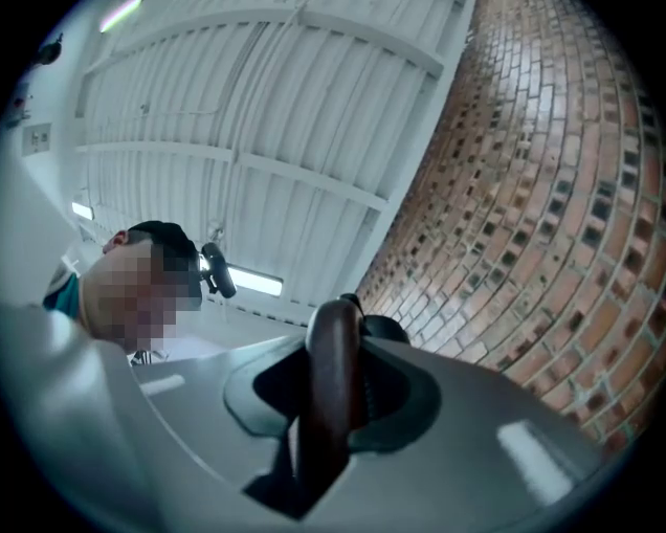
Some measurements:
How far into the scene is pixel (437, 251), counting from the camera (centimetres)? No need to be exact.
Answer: 61 centimetres.
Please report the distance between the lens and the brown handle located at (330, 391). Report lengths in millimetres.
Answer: 70 millimetres.
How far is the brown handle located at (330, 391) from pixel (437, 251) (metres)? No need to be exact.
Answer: 0.71 metres.
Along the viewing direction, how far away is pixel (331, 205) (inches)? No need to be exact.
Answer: 57 inches.
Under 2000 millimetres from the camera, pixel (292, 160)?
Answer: Yes.
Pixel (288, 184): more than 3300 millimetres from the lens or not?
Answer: No.
